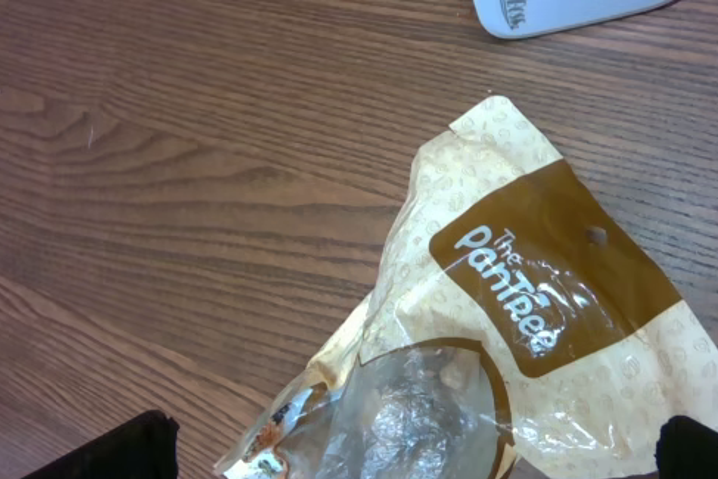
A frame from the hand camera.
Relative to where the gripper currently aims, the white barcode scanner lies 41 millimetres right and 80 millimetres up.
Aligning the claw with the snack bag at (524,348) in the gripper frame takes 34 millimetres right and 29 millimetres down.
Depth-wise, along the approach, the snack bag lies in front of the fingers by 74 millimetres.
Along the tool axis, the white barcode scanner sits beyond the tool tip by 164 millimetres.
